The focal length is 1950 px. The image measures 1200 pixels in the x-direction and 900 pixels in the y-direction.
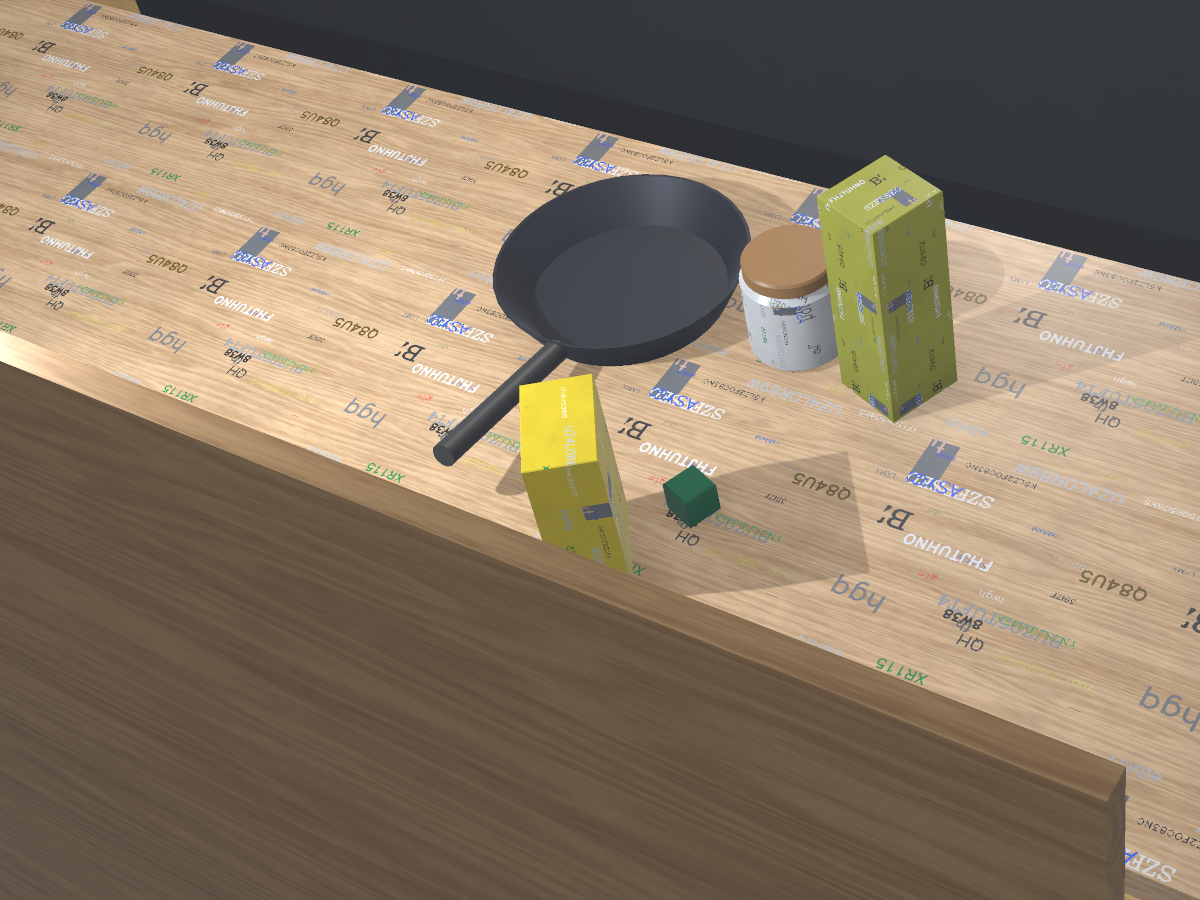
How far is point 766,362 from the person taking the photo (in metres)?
1.701

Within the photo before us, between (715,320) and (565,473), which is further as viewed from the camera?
(715,320)

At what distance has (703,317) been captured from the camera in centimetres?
170.6

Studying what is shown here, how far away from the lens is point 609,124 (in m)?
2.372

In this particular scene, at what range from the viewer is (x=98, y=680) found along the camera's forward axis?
150.9cm

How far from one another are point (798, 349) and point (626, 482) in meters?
0.189

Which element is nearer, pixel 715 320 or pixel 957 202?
pixel 715 320

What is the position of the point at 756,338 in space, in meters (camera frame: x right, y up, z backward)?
(0.136, 0.097, -1.690)

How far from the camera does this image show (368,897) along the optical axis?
1.506 metres

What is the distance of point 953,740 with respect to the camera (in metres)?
0.862

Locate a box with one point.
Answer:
(573,471)

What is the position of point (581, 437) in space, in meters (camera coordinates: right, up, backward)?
(-0.014, 0.009, -1.466)

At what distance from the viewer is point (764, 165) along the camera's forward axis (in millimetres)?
2266

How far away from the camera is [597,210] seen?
186.8 cm

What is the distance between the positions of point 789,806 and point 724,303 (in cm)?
79.9

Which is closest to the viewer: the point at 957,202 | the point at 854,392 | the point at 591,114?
the point at 854,392

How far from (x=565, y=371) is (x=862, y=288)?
1.051 ft

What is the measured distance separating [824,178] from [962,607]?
853mm
